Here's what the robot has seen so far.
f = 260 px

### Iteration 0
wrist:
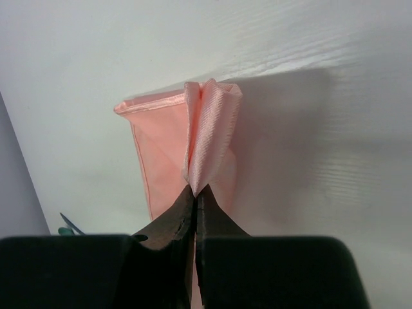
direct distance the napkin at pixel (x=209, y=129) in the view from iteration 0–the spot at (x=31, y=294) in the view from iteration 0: 4.1 inches.
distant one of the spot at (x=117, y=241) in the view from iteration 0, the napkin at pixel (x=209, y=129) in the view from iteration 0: The napkin at pixel (x=209, y=129) in the view from iteration 0.

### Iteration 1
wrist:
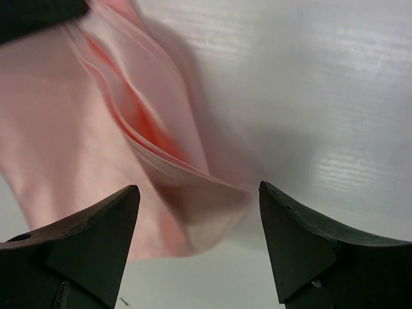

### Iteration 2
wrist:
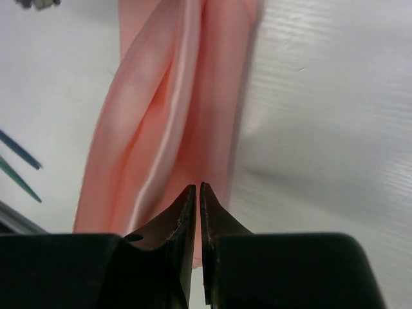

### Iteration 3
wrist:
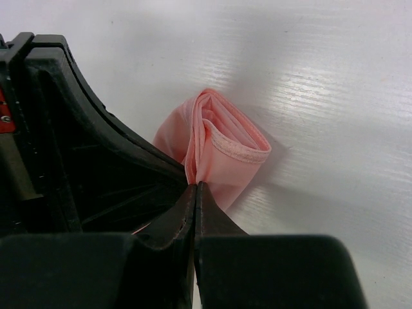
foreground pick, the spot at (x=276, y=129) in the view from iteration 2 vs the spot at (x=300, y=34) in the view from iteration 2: The spot at (x=300, y=34) in the view from iteration 2.

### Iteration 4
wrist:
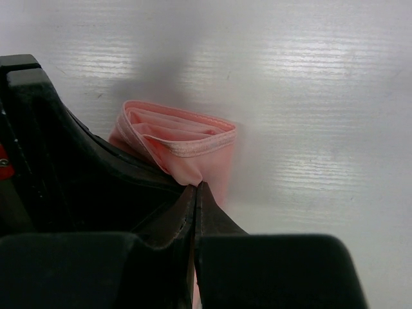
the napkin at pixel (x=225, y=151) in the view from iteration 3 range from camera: 5.6 inches.
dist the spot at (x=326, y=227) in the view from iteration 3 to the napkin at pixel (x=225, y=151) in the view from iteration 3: 3.0 inches.
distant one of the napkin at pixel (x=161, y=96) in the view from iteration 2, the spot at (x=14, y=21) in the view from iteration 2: The spot at (x=14, y=21) in the view from iteration 2.
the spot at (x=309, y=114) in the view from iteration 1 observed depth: 6.1 inches.
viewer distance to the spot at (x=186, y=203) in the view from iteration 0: 4.3 inches.
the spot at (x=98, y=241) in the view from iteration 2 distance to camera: 1.3 inches.
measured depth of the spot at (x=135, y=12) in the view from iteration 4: 6.0 inches.
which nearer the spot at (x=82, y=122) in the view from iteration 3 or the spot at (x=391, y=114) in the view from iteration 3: The spot at (x=82, y=122) in the view from iteration 3.
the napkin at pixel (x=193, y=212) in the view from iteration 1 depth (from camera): 7.7 inches.
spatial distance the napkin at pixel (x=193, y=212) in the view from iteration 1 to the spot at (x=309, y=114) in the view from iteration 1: 4.2 inches.
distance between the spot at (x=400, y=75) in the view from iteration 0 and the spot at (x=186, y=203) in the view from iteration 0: 5.6 inches.
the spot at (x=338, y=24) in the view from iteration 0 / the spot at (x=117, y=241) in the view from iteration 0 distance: 7.1 inches.
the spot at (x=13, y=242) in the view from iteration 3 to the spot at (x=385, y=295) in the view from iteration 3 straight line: 7.0 inches.
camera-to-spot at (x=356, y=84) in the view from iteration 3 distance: 5.3 inches.
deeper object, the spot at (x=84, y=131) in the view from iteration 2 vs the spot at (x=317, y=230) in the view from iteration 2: The spot at (x=84, y=131) in the view from iteration 2.
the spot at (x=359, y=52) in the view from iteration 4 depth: 5.6 inches.
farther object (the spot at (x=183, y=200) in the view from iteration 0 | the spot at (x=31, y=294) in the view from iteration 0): The spot at (x=183, y=200) in the view from iteration 0.
